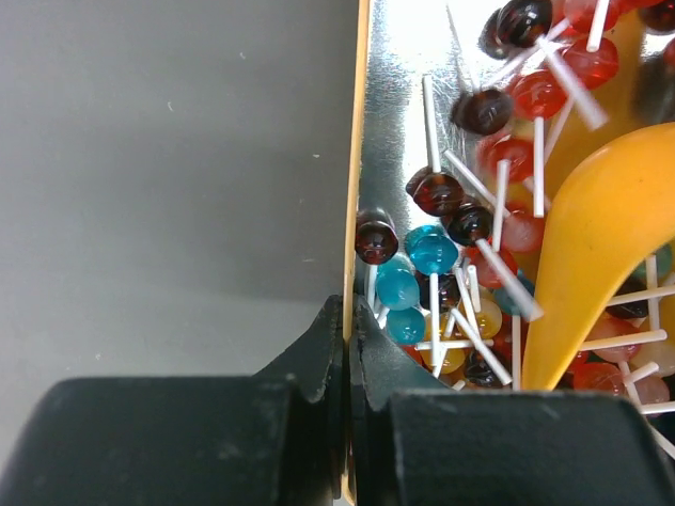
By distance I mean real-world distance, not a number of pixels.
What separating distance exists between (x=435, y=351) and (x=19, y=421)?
18.6 cm

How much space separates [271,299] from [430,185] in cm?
7.2

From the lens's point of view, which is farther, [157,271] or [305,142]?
[157,271]

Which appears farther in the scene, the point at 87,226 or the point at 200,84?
the point at 87,226

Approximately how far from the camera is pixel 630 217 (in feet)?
0.28

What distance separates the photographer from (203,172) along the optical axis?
0.14 meters

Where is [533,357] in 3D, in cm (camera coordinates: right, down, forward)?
(5.3, 2.8, 11.1)

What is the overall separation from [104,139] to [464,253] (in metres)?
0.12

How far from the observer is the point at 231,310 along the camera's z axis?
0.16m

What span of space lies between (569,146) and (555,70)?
24mm

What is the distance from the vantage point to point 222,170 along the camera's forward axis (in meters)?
0.14

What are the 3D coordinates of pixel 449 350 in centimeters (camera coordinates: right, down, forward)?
(4.0, 3.5, 14.8)

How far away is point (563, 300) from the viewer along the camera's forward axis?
0.10 meters

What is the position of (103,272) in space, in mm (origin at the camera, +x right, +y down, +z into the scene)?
(-88, 7, 157)

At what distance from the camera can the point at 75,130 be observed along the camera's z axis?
0.14 meters

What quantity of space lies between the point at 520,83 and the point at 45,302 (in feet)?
0.61

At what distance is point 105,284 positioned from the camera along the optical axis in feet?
0.52

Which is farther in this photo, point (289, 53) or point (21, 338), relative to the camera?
point (21, 338)

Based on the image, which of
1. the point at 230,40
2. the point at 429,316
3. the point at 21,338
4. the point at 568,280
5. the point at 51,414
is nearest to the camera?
the point at 51,414

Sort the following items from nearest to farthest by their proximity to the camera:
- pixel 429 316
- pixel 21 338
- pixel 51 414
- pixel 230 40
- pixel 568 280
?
pixel 51 414, pixel 568 280, pixel 230 40, pixel 429 316, pixel 21 338

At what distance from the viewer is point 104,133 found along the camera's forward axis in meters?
0.14

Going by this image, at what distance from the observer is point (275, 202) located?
0.470ft

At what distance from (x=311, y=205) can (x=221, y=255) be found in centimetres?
3.8
